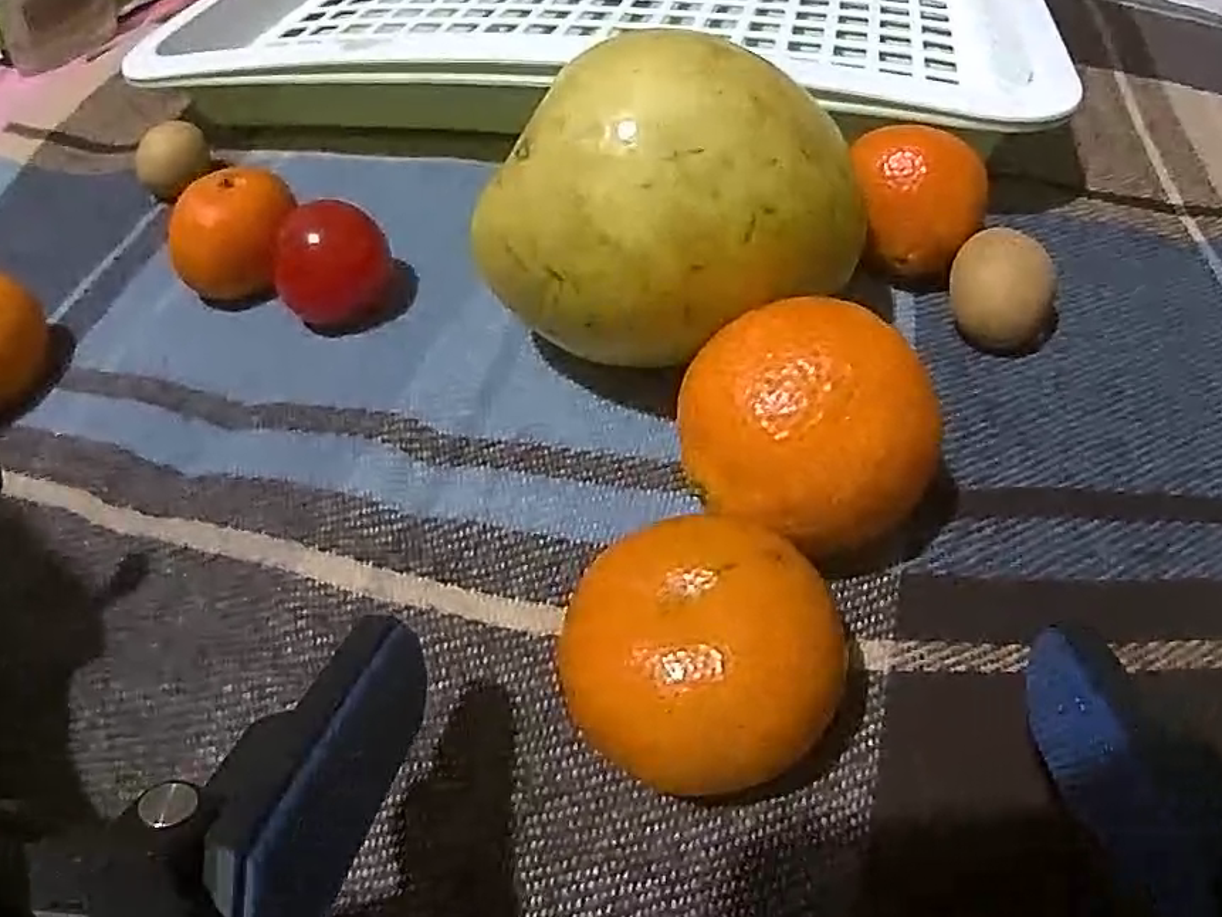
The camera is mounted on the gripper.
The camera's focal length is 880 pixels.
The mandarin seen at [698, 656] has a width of 4 cm.
